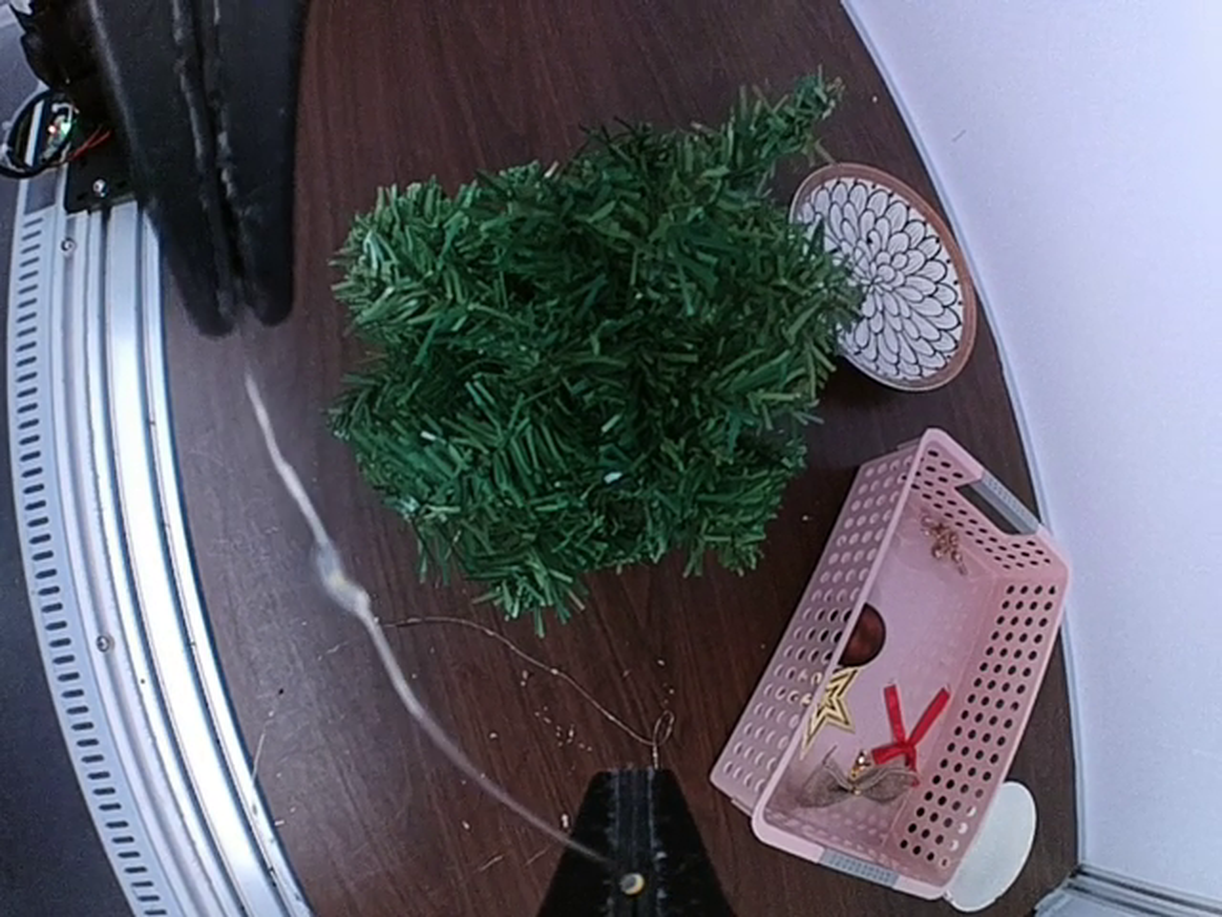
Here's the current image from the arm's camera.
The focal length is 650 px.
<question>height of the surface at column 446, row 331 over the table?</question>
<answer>Its height is 8.4 inches.</answer>
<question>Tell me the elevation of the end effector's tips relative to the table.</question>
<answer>The drop is 12.1 inches.</answer>
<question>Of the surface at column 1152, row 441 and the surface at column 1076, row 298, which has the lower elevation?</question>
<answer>It's the surface at column 1076, row 298.</answer>
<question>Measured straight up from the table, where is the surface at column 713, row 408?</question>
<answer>It's 9.3 inches up.</answer>
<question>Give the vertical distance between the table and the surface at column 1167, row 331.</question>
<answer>Its height is 7.0 inches.</answer>
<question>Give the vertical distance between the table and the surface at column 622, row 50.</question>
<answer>Its height is 0.0 inches.</answer>
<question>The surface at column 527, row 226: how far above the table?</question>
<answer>Its height is 10.6 inches.</answer>
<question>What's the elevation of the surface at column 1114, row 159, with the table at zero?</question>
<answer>It's 7.6 inches up.</answer>
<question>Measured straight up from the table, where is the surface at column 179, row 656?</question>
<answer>It's 0.0 inches up.</answer>
